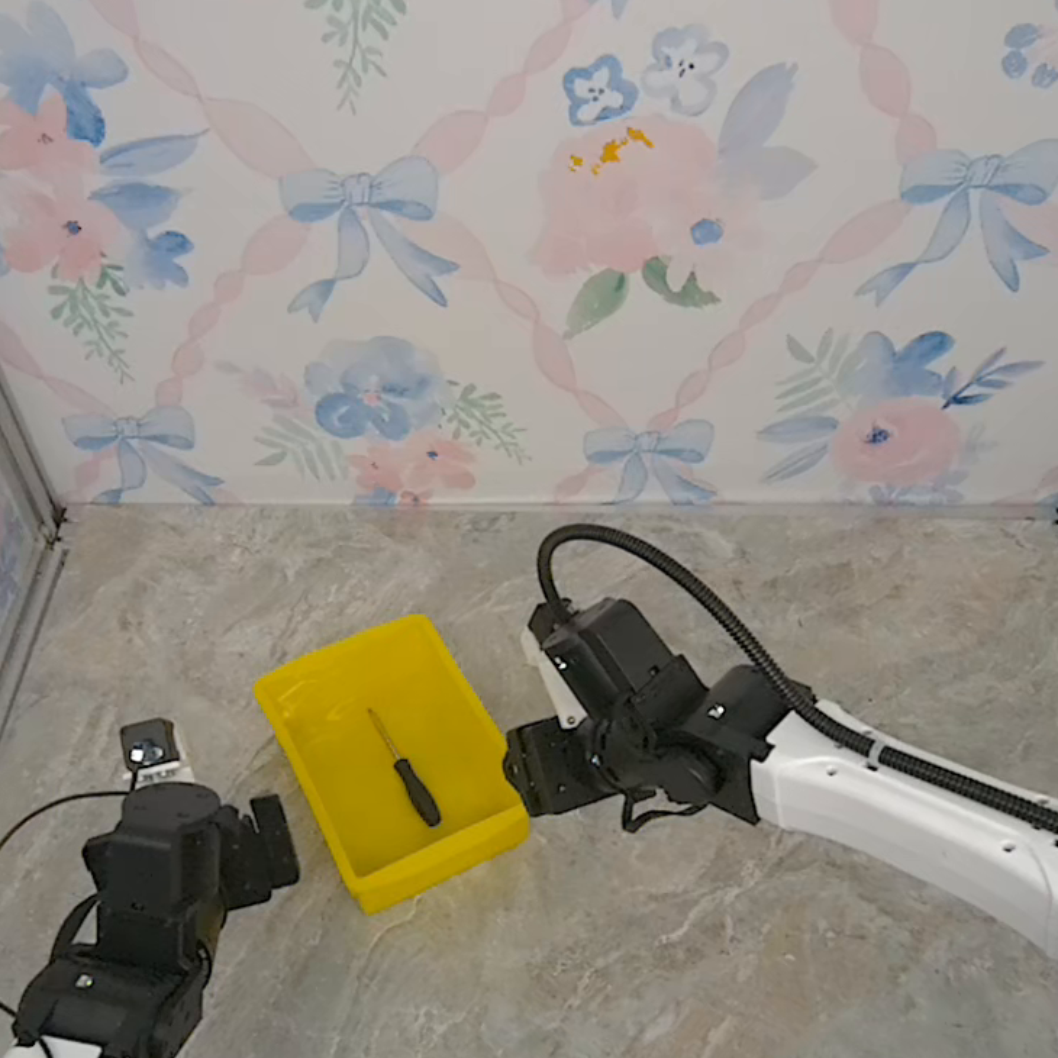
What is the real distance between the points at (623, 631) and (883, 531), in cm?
66.4
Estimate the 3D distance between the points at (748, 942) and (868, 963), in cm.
10.0
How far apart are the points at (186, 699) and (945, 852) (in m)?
0.76
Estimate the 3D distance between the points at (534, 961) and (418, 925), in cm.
10.3
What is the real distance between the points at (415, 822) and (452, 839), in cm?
7.7
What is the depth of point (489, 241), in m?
1.01
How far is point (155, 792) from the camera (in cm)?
65.5
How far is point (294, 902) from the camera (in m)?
0.94
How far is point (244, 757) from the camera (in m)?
1.03
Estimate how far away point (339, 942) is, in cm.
91.5
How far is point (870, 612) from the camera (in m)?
1.14
